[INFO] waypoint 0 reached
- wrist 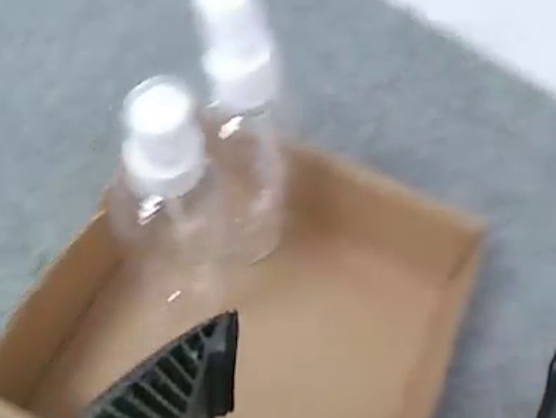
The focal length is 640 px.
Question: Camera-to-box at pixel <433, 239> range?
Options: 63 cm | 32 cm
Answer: 32 cm

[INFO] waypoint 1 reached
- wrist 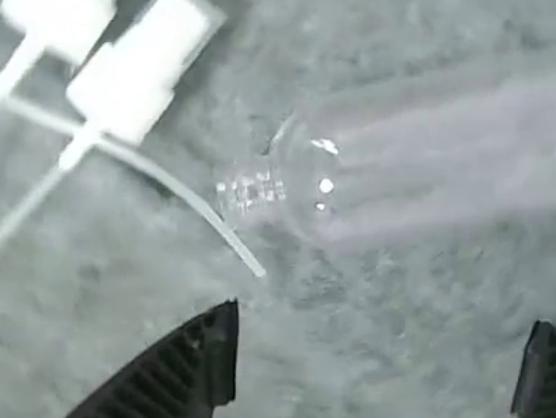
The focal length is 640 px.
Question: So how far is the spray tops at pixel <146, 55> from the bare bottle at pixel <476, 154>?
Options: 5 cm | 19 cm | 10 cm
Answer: 10 cm

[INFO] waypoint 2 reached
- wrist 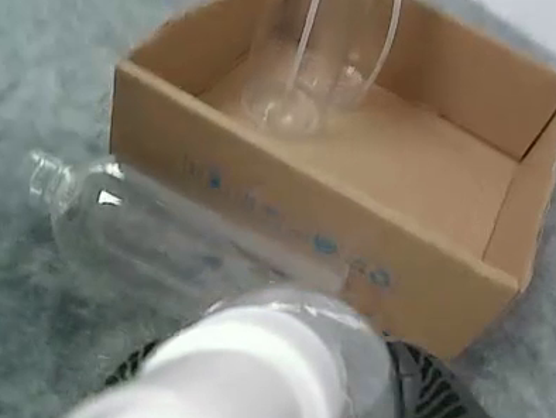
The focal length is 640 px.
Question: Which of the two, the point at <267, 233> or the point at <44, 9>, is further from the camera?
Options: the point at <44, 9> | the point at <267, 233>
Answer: the point at <44, 9>

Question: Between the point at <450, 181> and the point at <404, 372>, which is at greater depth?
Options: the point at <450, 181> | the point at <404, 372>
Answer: the point at <450, 181>

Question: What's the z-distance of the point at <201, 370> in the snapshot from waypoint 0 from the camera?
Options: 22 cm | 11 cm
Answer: 11 cm

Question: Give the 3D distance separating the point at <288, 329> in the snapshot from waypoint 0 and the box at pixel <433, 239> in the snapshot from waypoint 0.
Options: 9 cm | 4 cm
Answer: 9 cm

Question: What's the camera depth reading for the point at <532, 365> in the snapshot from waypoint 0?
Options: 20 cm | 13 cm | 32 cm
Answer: 32 cm

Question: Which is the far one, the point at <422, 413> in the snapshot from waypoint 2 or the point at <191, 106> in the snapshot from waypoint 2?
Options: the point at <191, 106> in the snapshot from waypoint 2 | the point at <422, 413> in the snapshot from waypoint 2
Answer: the point at <191, 106> in the snapshot from waypoint 2

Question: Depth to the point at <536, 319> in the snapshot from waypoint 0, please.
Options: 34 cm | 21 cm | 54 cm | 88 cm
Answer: 34 cm

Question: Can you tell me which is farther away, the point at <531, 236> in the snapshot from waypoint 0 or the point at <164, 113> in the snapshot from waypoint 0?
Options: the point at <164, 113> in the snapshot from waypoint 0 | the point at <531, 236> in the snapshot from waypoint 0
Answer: the point at <531, 236> in the snapshot from waypoint 0

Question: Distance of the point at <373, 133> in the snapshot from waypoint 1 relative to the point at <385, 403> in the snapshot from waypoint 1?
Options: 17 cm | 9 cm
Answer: 9 cm

